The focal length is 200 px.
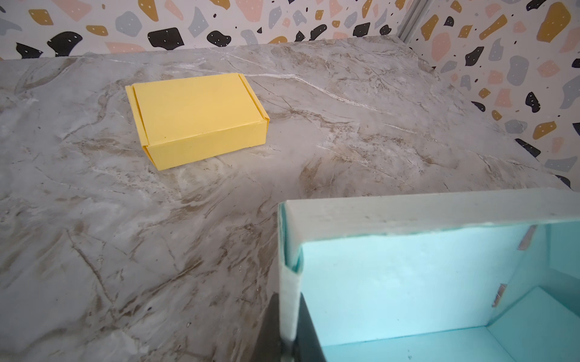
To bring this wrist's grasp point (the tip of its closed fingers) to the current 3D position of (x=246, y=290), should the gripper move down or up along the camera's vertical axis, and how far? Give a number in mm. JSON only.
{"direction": "down", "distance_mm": 47}

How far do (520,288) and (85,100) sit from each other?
49.3 centimetres

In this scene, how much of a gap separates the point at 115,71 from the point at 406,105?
0.542 metres

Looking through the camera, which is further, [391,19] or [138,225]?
[391,19]

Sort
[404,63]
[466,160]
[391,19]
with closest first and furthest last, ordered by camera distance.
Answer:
[466,160]
[404,63]
[391,19]

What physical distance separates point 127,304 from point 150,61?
359mm

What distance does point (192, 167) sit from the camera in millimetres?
270

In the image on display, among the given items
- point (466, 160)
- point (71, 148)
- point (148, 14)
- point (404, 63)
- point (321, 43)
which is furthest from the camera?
point (404, 63)

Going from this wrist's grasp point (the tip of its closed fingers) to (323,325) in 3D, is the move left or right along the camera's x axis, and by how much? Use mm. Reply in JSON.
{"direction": "right", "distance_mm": 24}

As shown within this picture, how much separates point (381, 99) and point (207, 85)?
34.6cm

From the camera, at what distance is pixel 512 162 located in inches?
16.17

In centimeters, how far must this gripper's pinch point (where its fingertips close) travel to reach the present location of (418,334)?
12.3

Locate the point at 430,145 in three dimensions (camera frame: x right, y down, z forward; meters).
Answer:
(0.275, -0.080, 0.387)

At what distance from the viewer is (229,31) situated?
0.426m

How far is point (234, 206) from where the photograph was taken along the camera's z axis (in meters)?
0.255

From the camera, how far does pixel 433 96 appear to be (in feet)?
1.565

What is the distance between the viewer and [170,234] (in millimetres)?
225

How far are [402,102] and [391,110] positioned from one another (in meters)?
0.046

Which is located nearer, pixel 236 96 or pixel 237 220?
pixel 237 220

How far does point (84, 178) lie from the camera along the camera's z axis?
0.237 metres

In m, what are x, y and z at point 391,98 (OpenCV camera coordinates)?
(0.228, -0.186, 0.440)

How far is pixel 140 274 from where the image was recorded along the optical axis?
20.2 centimetres

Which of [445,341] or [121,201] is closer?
[445,341]

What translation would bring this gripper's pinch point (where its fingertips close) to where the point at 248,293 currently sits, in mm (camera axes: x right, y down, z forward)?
(-38, 50, 118)

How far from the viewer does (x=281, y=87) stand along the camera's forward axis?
386mm

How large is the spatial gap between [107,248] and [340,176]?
0.961ft

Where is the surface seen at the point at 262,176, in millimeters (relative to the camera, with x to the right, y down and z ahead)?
(-33, -17, 283)
